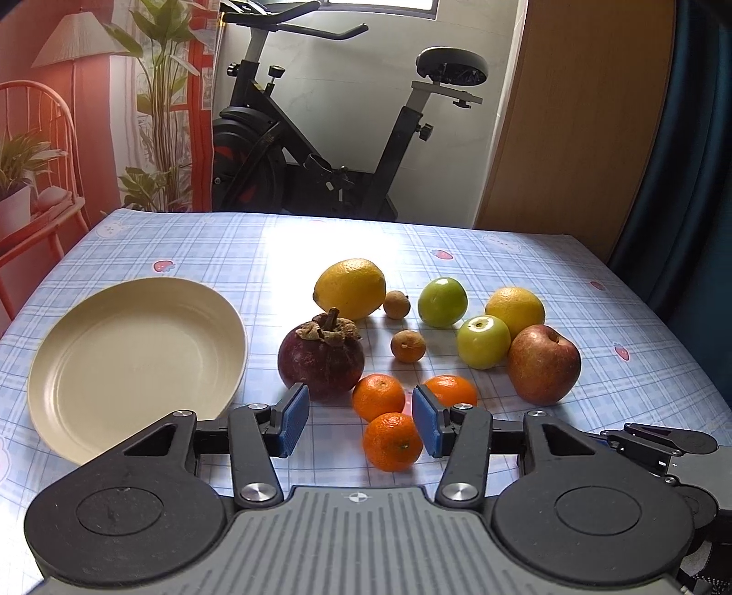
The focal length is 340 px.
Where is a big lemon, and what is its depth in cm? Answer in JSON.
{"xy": [352, 286], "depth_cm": 25.8}
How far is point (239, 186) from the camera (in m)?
0.954
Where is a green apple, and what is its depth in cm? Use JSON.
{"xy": [484, 338], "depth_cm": 23.7}
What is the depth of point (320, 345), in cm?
19.2
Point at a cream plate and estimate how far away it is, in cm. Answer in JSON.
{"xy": [143, 350], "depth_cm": 23.1}
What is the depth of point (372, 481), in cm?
17.8
